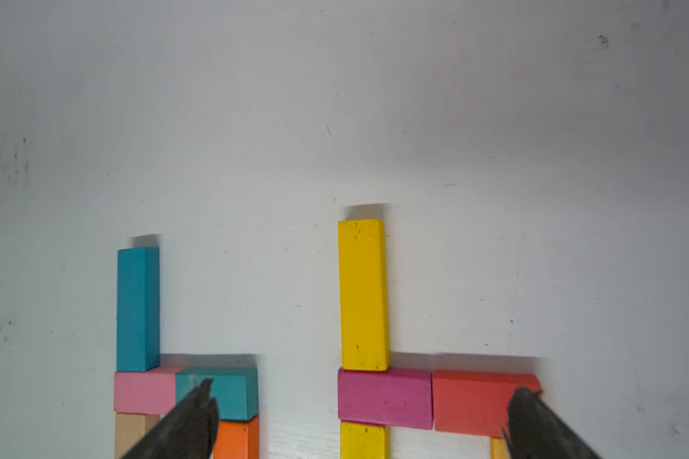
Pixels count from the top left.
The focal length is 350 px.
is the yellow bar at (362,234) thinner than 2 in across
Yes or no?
yes
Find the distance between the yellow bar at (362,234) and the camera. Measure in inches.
The camera is 9.1 in from the yellow bar at (362,234).
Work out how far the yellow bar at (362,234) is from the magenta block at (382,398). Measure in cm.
roughly 9.6 cm
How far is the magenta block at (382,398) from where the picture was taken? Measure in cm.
The camera is 21.7 cm from the magenta block at (382,398).
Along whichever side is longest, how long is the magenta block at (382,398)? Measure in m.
Somewhere around 0.059 m.
